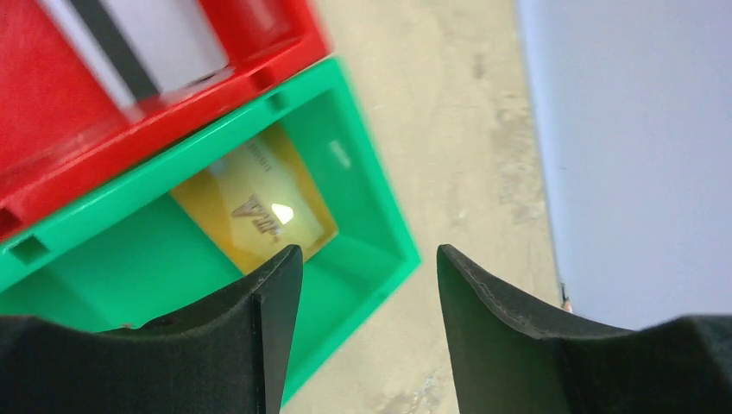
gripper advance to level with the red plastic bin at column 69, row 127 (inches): 2.0
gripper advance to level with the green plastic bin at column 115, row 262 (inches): 0.5
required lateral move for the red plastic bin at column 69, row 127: left
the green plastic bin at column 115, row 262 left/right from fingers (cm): left 12.6
